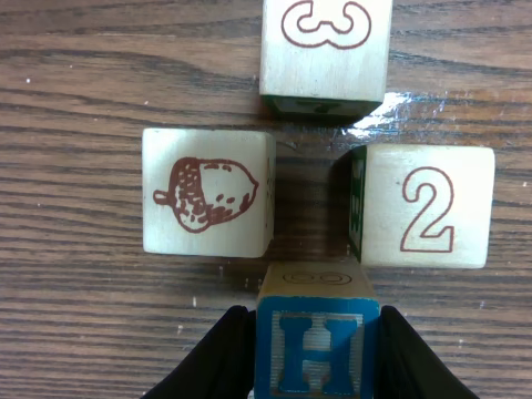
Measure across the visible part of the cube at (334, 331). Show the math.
True size ≈ 2.7 cm
Edges: (256, 330), (377, 333)
Size in the image = sqrt((377 - 256)^2 + (333 - 330)^2) = 121 px
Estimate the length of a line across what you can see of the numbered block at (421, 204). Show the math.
True size ≈ 2.8 cm
Edges: (419, 266), (423, 146)
Size in the image = sqrt((423 - 419)^2 + (266 - 146)^2) = 120 px
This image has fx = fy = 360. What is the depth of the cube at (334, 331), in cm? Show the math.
Depth = focal length * true size / size in the image = 360 * 2.7 / 121 = 8.0 cm
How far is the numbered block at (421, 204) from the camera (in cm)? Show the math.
Depth = focal length * true size / size in the image = 360 * 2.8 / 120 = 8.4 cm
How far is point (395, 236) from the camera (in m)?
0.085
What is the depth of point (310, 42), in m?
0.081
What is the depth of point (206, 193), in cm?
8.5
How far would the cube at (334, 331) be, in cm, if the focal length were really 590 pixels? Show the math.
Depth = focal length * true size / size in the image = 590 * 2.7 / 121 = 13.2 cm
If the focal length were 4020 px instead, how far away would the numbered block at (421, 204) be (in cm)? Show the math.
Depth = focal length * true size / size in the image = 4020 * 2.8 / 120 = 93.8 cm
